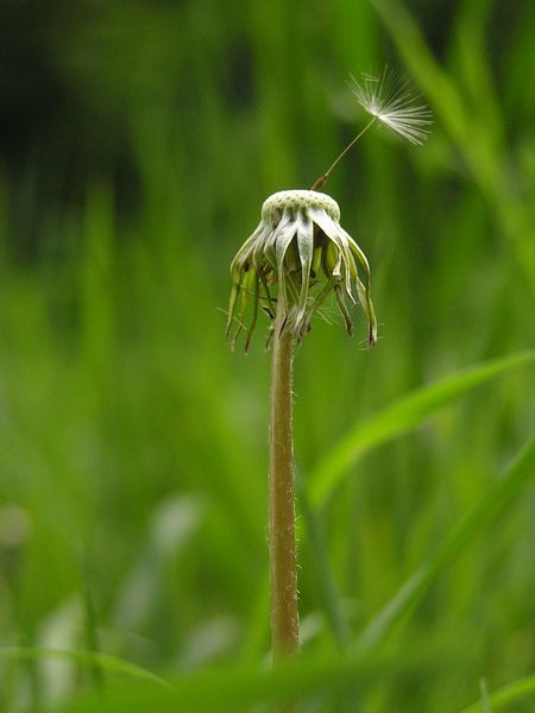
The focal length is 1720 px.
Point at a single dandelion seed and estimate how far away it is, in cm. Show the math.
Pixel: (386, 112)
Edge pixels: (310, 189), (409, 93)
Apparent size = sqrt((409 - 310)**2 + (189 - 93)**2) = 138 px
Physical size ~ 1.6 cm
Distance from the camera = focal length * physical size / apparent size = 1720 * 1.6 / 138 = 19.9 cm
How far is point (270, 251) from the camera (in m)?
0.158
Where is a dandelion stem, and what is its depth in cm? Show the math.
Pixel: (283, 499)
Edge pixels: (279, 300), (287, 710)
Apparent size = sqrt((287 - 279)**2 + (710 - 300)**2) = 410 px
Physical size ~ 3.7 cm
Distance from the camera = focal length * physical size / apparent size = 1720 * 3.7 / 410 = 15.5 cm
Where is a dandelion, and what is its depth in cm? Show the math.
Pixel: (293, 298)
Edge pixels: (288, 707), (354, 80)
Apparent size = sqrt((354 - 288)**2 + (707 - 80)**2) = 630 px
Physical size ~ 5.8 cm
Distance from the camera = focal length * physical size / apparent size = 1720 * 5.8 / 630 = 15.8 cm
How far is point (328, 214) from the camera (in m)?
0.157
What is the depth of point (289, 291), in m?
0.161
